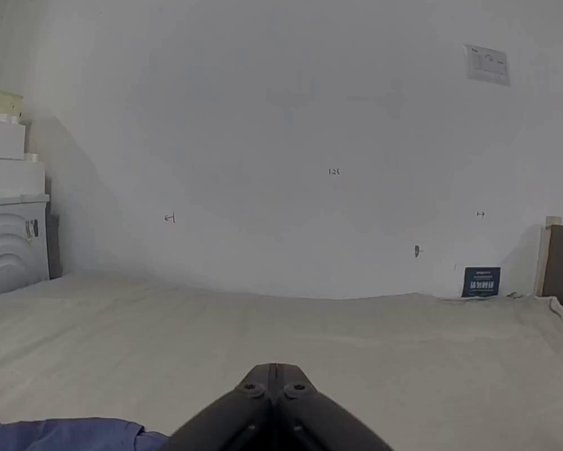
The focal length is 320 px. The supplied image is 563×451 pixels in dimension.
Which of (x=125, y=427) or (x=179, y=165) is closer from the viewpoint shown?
(x=125, y=427)

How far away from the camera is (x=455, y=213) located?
3.691ft

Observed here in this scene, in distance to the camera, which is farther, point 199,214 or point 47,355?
point 199,214

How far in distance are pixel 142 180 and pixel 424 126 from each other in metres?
1.147

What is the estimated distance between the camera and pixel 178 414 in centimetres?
43.3

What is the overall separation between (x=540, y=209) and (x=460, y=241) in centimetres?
44.1

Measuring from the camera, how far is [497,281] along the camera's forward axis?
1.122 metres

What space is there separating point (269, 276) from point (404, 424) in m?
0.829

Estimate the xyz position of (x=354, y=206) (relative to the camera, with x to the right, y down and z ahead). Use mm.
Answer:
(270, -69, 1160)

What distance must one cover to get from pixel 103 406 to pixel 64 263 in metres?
1.178

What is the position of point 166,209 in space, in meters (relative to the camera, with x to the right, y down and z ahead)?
(-0.462, -0.064, 1.230)

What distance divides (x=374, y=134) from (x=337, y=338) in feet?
2.481

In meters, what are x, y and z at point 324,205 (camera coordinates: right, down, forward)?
(0.159, -0.073, 1.169)

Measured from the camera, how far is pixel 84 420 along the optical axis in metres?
0.365

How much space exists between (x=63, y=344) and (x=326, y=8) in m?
1.436

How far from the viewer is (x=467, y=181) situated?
1110 millimetres

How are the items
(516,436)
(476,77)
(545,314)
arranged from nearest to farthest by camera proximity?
(516,436) → (545,314) → (476,77)

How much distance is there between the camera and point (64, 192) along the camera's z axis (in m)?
1.280

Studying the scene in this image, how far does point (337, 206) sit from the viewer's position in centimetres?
116.6

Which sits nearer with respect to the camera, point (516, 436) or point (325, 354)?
point (516, 436)

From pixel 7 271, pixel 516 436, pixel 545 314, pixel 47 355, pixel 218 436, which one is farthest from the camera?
pixel 7 271

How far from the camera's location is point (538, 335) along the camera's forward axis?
66.1cm

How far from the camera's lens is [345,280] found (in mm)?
1181
